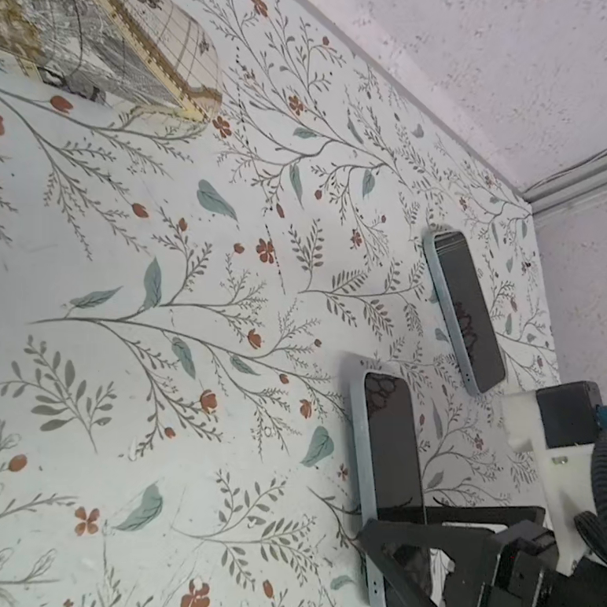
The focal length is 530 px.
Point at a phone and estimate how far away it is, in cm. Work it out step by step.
Position in the image: (456, 279)
Edge pixels: (440, 231), (489, 389)
Span in pixels = sqrt((489 - 440)^2 + (389 - 231)^2) = 165 px
Actual span: about 14.5 cm
Depth = focal length * actual span / span in pixels = 530 * 14.5 / 165 = 46.6 cm
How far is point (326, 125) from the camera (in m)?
0.423
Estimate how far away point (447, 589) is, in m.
0.275
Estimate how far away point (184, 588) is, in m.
0.254
